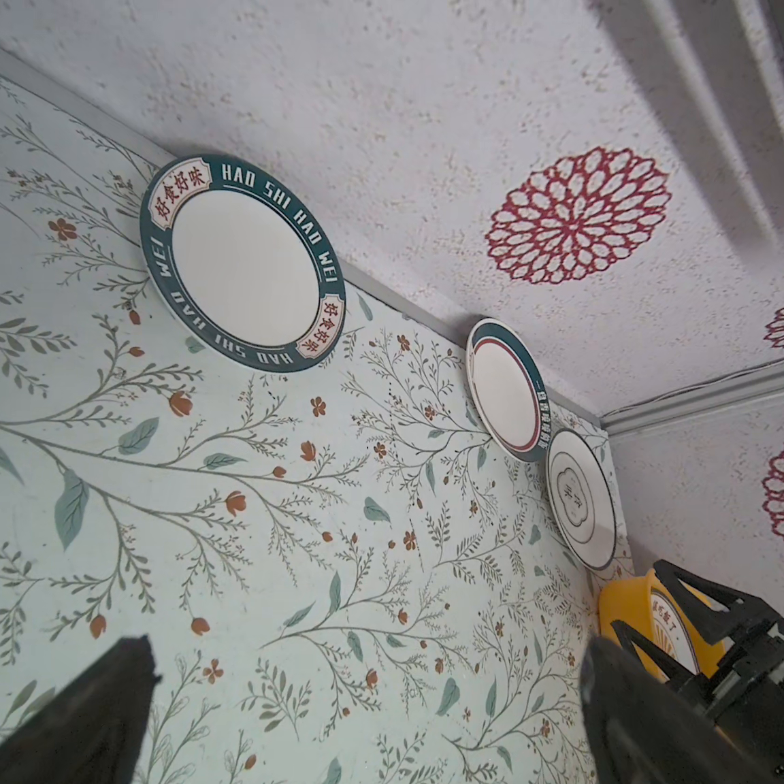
- the plate at (242, 262) horizontal offset from tool tip (millimeters): 96 left
- remaining stroke from the fingertips to the plate at (242, 262) (millimeters): 325
